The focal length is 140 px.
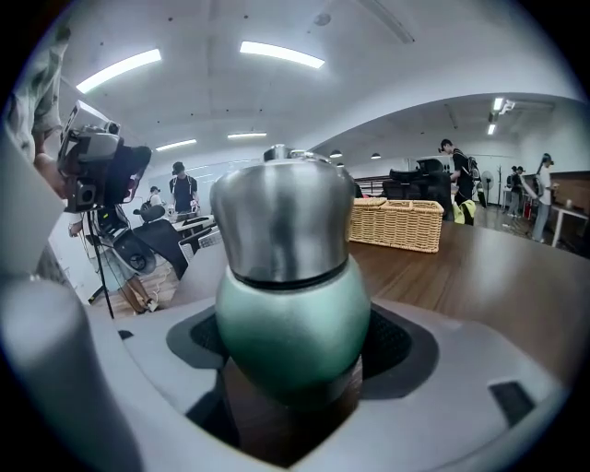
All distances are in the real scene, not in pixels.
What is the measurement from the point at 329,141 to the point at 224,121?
12.346 ft

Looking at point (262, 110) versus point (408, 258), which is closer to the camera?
point (408, 258)

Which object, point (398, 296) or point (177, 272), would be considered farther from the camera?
point (177, 272)

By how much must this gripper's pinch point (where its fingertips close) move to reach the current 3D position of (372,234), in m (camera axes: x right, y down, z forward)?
(0.195, -0.050, 0.207)

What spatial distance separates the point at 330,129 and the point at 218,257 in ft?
14.690

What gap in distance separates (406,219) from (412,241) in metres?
0.052

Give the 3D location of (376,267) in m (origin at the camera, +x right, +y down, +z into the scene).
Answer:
(0.164, 0.070, 0.255)

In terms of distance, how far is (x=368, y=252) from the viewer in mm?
316

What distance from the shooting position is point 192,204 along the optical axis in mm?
2268

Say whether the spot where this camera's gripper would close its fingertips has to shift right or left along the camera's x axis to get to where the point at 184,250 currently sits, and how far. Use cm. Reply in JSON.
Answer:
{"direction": "left", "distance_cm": 88.8}

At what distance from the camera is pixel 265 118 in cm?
430.0

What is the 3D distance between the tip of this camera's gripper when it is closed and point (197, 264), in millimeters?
399

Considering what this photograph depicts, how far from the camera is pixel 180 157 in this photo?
3958 mm

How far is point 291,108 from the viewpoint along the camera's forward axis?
3944 millimetres

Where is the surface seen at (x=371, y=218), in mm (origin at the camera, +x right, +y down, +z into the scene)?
(176, -36, 300)

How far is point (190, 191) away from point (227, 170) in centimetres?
326.6

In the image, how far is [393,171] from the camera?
1.276 meters

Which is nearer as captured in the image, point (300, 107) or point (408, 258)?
point (408, 258)

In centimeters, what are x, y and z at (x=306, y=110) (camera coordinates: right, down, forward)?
(37.4, -422.2, 382.9)

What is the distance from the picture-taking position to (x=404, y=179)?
1231 mm

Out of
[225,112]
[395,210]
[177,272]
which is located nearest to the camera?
[395,210]

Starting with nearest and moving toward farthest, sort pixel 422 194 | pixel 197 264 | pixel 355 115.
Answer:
pixel 197 264
pixel 422 194
pixel 355 115

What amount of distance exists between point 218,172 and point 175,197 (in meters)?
3.331

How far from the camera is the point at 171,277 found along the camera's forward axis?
1.866 metres

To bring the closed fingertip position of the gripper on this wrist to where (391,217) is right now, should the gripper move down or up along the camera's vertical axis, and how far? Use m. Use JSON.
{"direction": "up", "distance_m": 0.089}

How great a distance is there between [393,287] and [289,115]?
623.5 centimetres

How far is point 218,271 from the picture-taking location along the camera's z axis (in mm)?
322
